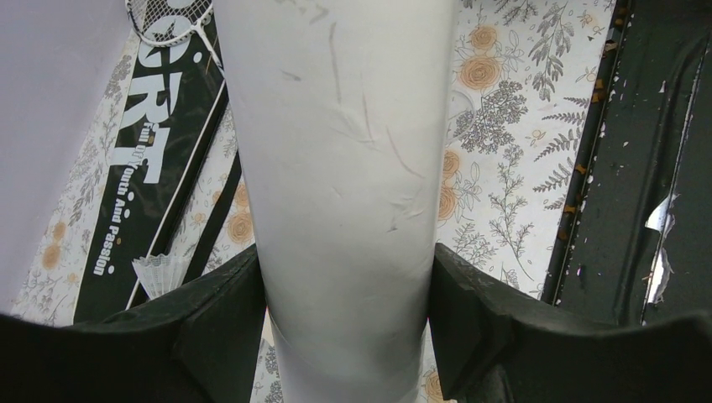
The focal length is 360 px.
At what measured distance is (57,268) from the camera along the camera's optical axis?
1.786ft

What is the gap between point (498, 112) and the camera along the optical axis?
36.5 cm

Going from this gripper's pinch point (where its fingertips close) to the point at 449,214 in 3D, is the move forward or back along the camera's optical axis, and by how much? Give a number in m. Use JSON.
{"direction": "forward", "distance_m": 0.211}

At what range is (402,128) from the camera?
0.083 metres

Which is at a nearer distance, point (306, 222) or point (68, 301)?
point (306, 222)

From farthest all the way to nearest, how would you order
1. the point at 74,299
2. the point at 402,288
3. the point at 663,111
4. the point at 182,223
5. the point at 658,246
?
the point at 74,299 > the point at 182,223 > the point at 663,111 > the point at 658,246 > the point at 402,288

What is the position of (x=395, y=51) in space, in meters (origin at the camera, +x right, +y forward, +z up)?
(0.008, 0.075, 0.032)

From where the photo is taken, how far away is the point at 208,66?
1.671ft

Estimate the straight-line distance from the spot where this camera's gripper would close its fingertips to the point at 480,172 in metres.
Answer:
0.249

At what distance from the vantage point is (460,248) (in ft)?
1.146

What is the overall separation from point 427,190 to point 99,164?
25.02 inches

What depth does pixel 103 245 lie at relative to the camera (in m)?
0.496

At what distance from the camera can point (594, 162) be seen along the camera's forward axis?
1.065ft

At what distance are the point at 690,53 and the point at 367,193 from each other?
0.392m

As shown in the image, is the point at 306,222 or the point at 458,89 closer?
the point at 306,222

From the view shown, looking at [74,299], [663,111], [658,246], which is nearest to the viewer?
[658,246]

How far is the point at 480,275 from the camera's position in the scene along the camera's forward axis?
0.103 metres

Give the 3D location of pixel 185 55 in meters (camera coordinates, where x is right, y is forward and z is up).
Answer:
(-0.256, 0.533, 0.223)

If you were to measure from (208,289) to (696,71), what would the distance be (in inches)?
16.60

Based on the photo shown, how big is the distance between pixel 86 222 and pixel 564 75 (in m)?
0.666

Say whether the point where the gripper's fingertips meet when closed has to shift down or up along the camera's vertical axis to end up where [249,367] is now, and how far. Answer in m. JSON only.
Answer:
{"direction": "down", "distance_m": 0.032}

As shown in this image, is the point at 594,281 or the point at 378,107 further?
the point at 594,281

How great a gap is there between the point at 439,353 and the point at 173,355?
0.299 ft

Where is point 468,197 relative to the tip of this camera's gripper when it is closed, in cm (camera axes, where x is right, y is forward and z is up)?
(11.2, 20.8, 2.6)

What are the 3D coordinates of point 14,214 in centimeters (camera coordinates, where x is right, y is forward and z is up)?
(-53.2, 55.4, -1.4)

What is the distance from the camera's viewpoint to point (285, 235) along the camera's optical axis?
3.77 inches

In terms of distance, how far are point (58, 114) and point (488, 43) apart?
25.51 inches
